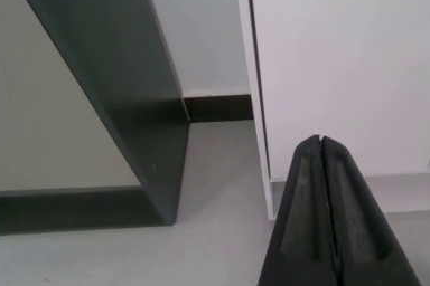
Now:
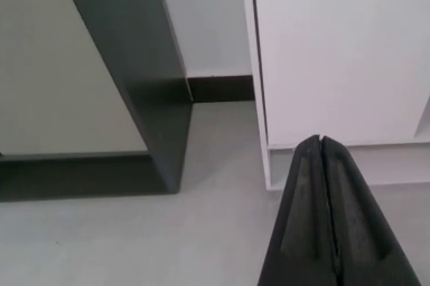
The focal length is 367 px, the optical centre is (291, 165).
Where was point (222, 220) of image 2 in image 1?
[222, 254]
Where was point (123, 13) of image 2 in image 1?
[110, 42]
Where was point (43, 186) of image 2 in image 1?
[30, 217]
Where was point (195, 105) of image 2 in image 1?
[192, 125]
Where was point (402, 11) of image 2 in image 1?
[420, 43]
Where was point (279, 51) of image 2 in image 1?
[282, 86]
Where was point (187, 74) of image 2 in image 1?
[183, 94]
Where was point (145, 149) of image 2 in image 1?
[136, 182]
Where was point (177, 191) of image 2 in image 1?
[173, 222]
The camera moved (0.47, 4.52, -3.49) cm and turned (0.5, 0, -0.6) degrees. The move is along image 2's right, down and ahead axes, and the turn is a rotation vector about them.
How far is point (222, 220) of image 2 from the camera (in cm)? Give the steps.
Match in image 1: (222, 254)
Lens distortion: small
Without the rotation = (222, 254) rotated by (-0.5, 0, 0.6) degrees = (221, 257)
Disparity in y = 257 − 220 = 37 px
Pixels from centre = 257 − 165 = 92 px
Depth = (focal length × move down − pixels from centre × move ahead) ÷ disparity = (367 × 4.52 − 92 × (-3.49)) ÷ 37 = (1658.84 − (-321.08)) ÷ 37 = 1979.92 ÷ 37 = 53.5 cm
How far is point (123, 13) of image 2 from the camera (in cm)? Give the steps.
Match in image 1: (110, 42)
Lens distortion: small
Without the rotation = (110, 42) rotated by (-0.5, 0, 0.6) degrees = (112, 44)
Disparity in y = 44 − 13 = 31 px
Pixels from centre = 44 − 165 = -121 px
Depth = (focal length × move down − pixels from centre × move ahead) ÷ disparity = (367 × 4.52 − (-121) × (-3.49)) ÷ 31 = (1658.84 − 422.29) ÷ 31 = 1236.55 ÷ 31 = 39.9 cm
